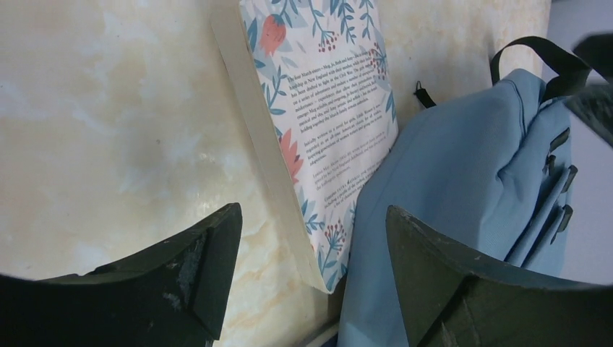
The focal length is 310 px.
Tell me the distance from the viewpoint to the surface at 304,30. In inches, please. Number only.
7

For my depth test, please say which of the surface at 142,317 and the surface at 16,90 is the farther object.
surface at 16,90

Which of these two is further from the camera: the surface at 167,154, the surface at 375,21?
surface at 375,21

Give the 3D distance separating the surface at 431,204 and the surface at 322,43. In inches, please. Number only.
5

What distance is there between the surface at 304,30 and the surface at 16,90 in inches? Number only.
6

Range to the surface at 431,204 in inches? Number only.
9

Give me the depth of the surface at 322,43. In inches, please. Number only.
8

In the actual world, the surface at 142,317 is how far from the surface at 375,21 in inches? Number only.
9

